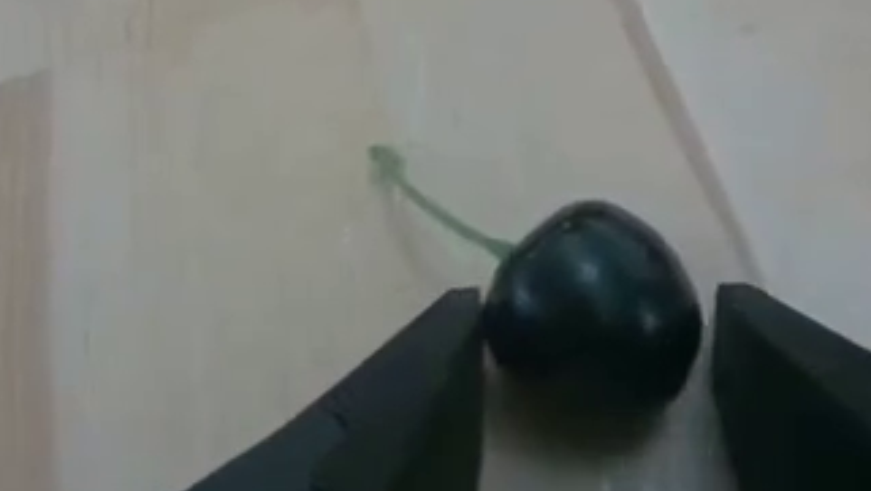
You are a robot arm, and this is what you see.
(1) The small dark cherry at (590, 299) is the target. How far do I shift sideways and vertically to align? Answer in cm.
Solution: left by 0.2 centimetres, up by 0.9 centimetres
